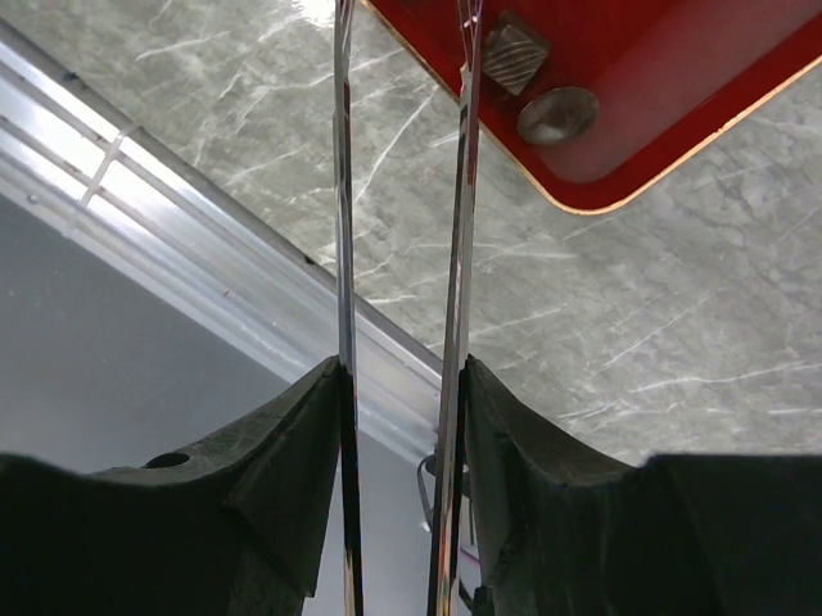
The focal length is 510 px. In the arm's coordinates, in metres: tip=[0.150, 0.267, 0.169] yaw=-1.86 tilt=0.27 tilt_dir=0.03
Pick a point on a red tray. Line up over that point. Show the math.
Red tray: at (674, 69)
Where the gripper would land: (439, 174)
Offset right in the picture ~ 0.110 m
Offset up in the picture ~ 0.055 m
Picture right, in the arm's axes = (cos(yaw), sin(yaw)) = (cos(-1.86), sin(-1.86)) = (-0.285, -0.958)
Picture up, in the arm's axes = (-sin(yaw), cos(yaw)) = (0.958, -0.285)
Move = offset right * picture right + offset up * picture up = 0.110 * (-0.285, -0.958) + 0.055 * (0.958, -0.285) = (0.021, -0.121) m
Target = tip + move = (0.150, 0.267) + (0.021, -0.121) = (0.171, 0.146) m
Distance to move = sqrt(0.021**2 + (-0.121)**2) = 0.123 m
Lined up to begin with (within 0.02 m)? 0.123 >= 0.02, so no
